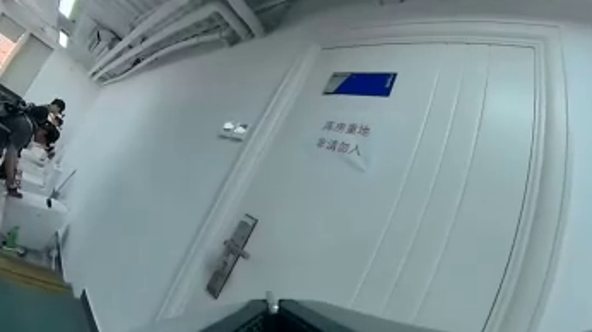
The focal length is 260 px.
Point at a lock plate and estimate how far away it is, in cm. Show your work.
Pixel: (233, 255)
Opposite edges: (214, 297), (248, 217)
Size in pixels = sqrt((248 - 214)^2 + (297 - 217)^2) = 87 px
Real size ≈ 33.2 cm
Distance from the camera = focal length * real size / size in pixels = 260 * 33.2 / 87 = 99.2 cm
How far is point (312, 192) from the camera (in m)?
0.87
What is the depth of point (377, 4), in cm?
108.3
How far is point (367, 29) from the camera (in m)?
1.03
